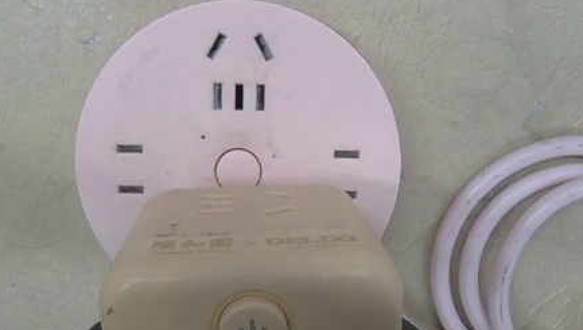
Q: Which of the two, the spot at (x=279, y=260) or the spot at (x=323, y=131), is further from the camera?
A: The spot at (x=323, y=131).
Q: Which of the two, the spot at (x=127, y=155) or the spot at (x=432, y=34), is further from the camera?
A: The spot at (x=432, y=34).
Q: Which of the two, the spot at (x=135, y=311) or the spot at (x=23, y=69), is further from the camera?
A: The spot at (x=23, y=69).
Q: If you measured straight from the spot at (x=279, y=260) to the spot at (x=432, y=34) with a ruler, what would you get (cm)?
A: Approximately 12.7 cm.
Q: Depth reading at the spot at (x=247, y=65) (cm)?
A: Approximately 17.4 cm.
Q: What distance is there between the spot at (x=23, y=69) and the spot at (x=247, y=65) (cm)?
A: Approximately 8.2 cm.
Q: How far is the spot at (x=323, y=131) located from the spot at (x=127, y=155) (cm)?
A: Approximately 6.0 cm.
